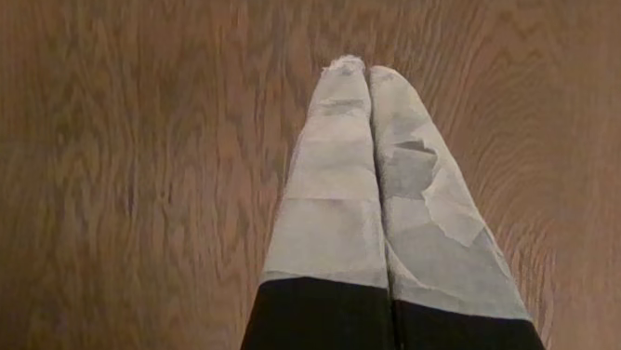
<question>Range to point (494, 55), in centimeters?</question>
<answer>59.5</answer>
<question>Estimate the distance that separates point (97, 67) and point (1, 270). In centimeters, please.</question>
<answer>21.2</answer>
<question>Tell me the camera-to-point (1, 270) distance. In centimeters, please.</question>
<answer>57.4</answer>
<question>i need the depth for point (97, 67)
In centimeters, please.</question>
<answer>57.2</answer>
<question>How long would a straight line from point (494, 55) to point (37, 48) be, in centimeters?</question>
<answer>45.1</answer>
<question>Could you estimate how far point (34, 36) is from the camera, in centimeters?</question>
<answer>56.9</answer>
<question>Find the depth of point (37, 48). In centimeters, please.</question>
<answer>57.0</answer>
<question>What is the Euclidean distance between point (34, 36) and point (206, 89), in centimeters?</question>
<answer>17.6</answer>
